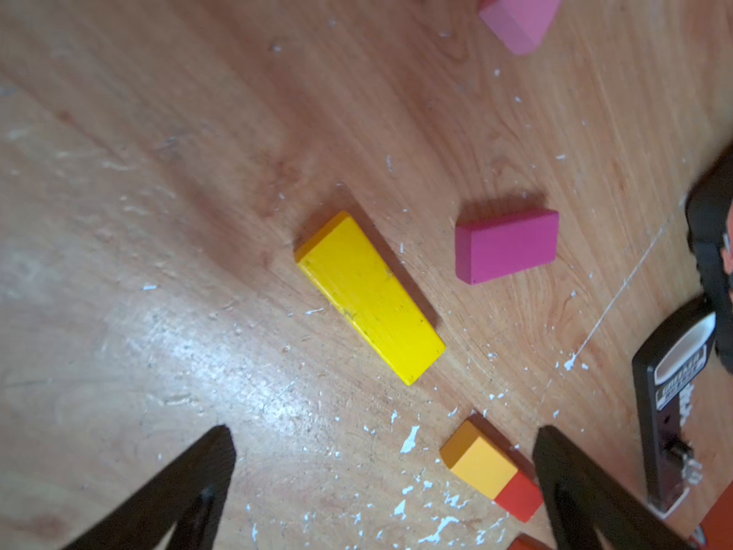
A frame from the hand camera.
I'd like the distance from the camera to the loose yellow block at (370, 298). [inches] Roughly 5.7 inches.
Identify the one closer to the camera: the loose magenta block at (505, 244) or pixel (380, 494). The loose magenta block at (505, 244).
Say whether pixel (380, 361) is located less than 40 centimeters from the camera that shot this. Yes.
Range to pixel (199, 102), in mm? Roughly 113 millimeters.
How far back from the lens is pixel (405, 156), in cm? Roughly 14.4 centimeters.
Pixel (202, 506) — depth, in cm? Roughly 8.9 centimeters.
